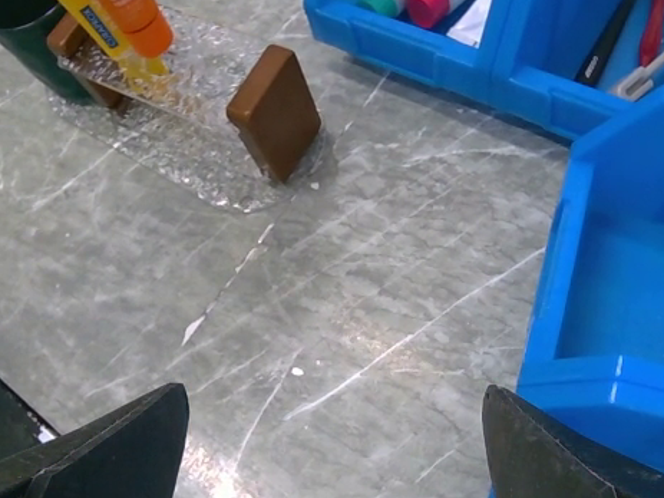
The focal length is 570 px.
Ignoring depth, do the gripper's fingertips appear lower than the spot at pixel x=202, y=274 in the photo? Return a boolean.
True.
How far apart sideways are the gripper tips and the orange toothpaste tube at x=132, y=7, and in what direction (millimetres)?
My estimate is 132 millimetres left.
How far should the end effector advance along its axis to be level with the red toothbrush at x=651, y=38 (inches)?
Approx. 12.9 inches.
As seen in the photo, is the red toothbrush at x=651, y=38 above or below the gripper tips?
In the photo, the red toothbrush at x=651, y=38 is above the gripper tips.
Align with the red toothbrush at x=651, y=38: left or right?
Going by the photo, right.
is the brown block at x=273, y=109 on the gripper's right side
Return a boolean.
False
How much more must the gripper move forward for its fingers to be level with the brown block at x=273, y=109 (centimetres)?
About 26.6 centimetres.
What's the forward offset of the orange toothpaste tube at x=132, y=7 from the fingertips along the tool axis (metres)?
The orange toothpaste tube at x=132, y=7: 0.289 metres.
